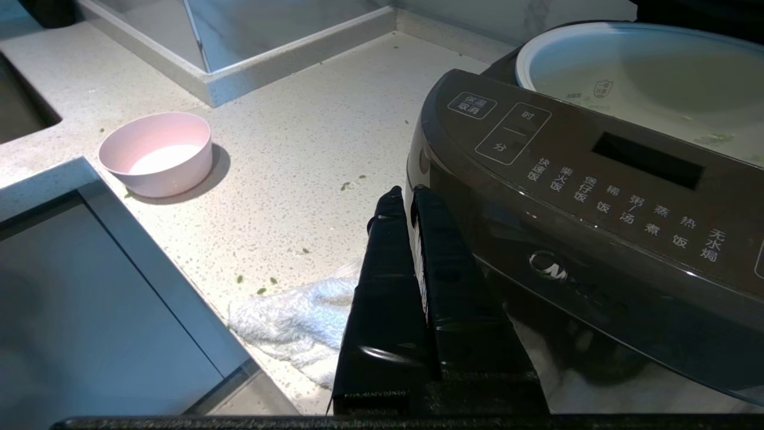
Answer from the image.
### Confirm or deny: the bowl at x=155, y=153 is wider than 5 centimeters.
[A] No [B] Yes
B

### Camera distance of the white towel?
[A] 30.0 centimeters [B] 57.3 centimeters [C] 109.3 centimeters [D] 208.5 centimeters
A

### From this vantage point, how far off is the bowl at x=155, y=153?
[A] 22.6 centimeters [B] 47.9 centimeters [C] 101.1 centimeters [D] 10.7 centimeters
B

